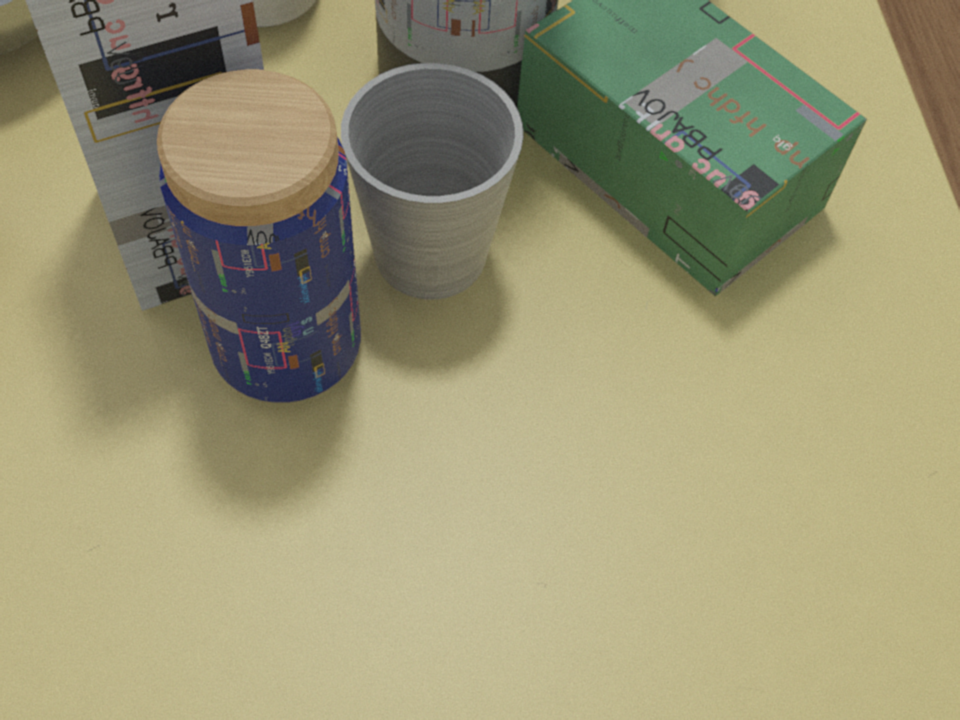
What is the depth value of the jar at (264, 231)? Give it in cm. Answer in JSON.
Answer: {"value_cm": 40.1}
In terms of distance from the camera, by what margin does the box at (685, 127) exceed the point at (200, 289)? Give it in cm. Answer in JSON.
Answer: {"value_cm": 6.7}
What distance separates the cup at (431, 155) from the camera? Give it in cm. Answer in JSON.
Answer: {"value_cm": 53.0}
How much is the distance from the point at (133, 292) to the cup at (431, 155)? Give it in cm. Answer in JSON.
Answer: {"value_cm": 14.6}
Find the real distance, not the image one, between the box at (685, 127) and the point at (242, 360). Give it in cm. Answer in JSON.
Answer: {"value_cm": 21.1}
